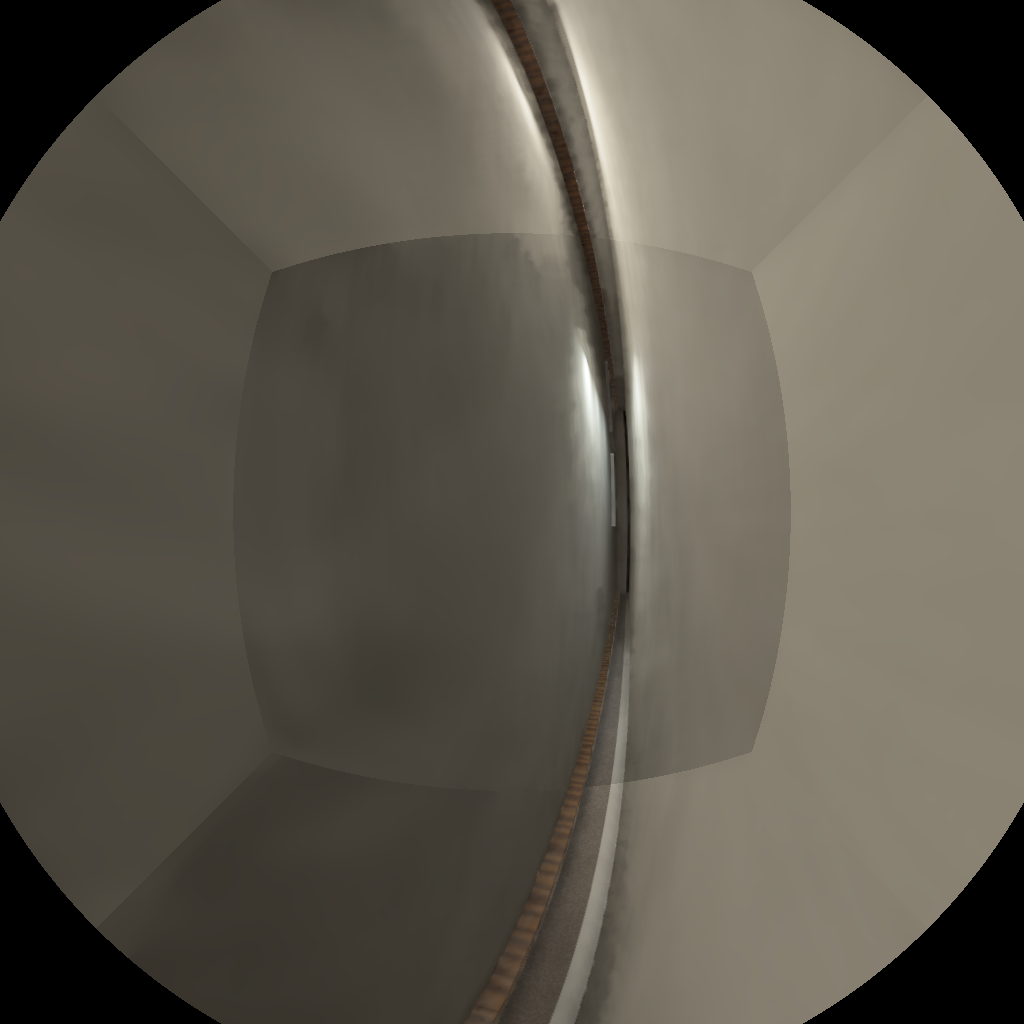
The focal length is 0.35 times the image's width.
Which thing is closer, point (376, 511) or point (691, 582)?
point (376, 511)

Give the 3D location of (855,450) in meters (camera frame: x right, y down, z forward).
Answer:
(0.093, -0.017, 0.063)

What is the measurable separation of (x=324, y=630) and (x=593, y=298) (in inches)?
117.46

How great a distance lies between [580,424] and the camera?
106.3cm

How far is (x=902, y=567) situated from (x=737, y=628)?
0.462 ft

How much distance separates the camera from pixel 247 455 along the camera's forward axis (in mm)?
110

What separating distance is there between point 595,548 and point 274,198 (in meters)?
1.497

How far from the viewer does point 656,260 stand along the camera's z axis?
1.136 ft

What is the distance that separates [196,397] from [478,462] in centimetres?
25.3

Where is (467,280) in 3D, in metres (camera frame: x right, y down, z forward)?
(-0.043, -0.226, 0.294)

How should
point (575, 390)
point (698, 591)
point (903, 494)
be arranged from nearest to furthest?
point (903, 494) → point (698, 591) → point (575, 390)

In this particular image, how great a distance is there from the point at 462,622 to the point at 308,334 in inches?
9.47

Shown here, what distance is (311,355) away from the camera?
0.137 metres

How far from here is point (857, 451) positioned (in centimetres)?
6.2

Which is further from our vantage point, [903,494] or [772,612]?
[772,612]

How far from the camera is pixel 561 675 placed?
0.739 m

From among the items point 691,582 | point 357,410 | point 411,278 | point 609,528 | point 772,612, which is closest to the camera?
point 772,612

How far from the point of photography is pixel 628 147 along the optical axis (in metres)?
0.283

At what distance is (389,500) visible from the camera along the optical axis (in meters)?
0.200

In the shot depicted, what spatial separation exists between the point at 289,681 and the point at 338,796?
79mm

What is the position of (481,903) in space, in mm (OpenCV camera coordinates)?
(-42, 539, 271)

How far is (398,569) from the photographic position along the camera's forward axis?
207mm

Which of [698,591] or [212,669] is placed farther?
[698,591]
